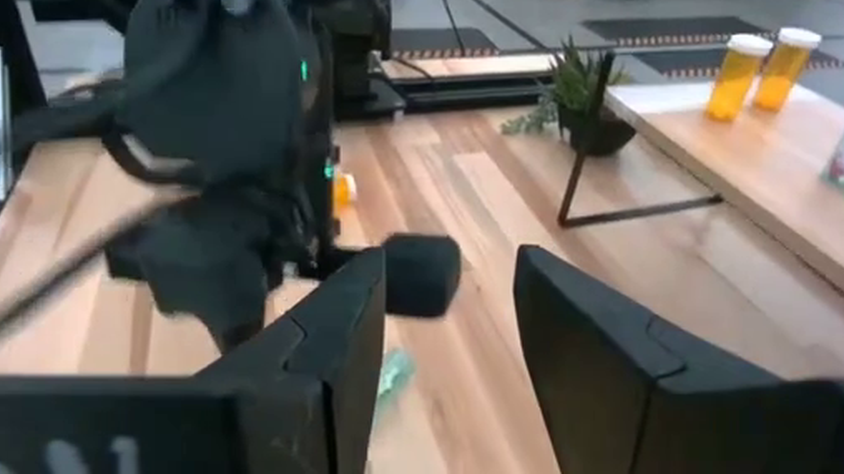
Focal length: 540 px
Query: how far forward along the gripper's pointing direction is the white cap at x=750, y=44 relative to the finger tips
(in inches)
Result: The white cap at x=750, y=44 is 12.0 in ahead.
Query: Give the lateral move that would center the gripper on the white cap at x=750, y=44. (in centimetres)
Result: Close to 24.6 cm right.
